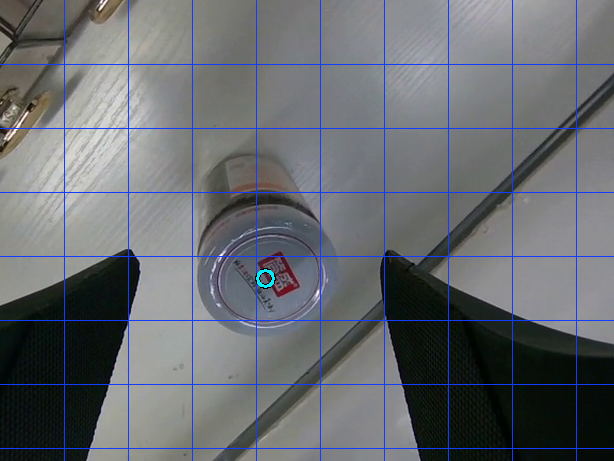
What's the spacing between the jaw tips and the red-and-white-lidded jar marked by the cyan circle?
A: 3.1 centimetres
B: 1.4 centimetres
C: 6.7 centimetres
A: 3.1 centimetres
